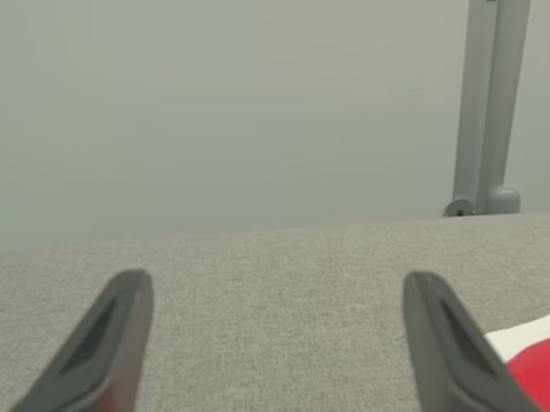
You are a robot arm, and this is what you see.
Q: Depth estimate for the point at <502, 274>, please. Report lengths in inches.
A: 14.6 in
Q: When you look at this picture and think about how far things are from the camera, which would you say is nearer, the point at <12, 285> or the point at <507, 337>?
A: the point at <507, 337>
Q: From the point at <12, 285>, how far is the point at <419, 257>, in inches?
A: 10.2 in
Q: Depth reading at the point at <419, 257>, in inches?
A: 15.6 in
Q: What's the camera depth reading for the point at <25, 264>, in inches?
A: 16.8 in
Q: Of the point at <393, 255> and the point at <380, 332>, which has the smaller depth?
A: the point at <380, 332>
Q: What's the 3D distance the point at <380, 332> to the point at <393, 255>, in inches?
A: 3.4 in
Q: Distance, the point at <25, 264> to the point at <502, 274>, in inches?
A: 12.2 in
